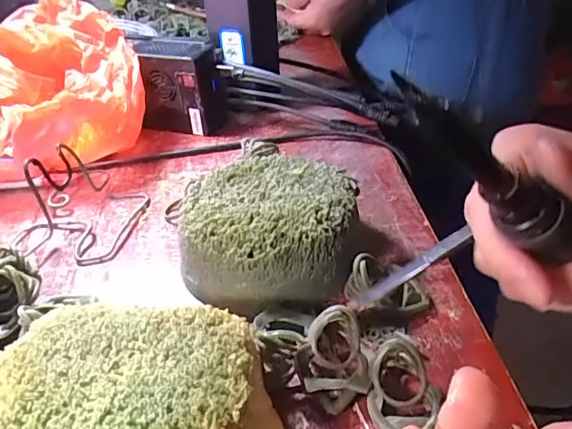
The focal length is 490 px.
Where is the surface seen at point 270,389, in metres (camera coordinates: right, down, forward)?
(-0.007, 0.081, 0.227)

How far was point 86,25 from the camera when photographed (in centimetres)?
41.0

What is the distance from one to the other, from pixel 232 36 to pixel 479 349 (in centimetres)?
34.0

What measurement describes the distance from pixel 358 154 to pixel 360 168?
0.073 ft

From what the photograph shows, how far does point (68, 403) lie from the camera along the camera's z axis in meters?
0.18

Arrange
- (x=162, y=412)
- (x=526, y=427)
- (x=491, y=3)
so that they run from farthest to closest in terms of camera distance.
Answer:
1. (x=491, y=3)
2. (x=526, y=427)
3. (x=162, y=412)

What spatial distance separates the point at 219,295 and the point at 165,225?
96mm

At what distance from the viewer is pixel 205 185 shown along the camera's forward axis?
0.30 meters

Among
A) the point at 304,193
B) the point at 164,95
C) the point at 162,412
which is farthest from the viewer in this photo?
the point at 164,95

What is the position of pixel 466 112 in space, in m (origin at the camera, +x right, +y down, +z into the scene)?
(0.254, -0.143, 0.687)

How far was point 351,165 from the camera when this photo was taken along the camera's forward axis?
1.292 feet

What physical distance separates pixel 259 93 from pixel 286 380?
0.944 ft

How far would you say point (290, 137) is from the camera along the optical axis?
43.8 cm

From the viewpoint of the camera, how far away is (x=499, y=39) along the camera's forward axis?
661 millimetres

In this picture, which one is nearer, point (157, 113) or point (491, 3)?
point (157, 113)

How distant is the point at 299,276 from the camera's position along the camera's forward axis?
25.7cm

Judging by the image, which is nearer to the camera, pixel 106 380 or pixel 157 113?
pixel 106 380

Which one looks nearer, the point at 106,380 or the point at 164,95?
the point at 106,380

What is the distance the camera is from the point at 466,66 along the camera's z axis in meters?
0.67

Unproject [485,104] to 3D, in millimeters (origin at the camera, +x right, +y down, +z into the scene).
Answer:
(284, -156, 696)

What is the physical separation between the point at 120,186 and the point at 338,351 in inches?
9.20

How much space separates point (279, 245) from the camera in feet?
0.82

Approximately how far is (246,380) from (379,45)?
583 millimetres
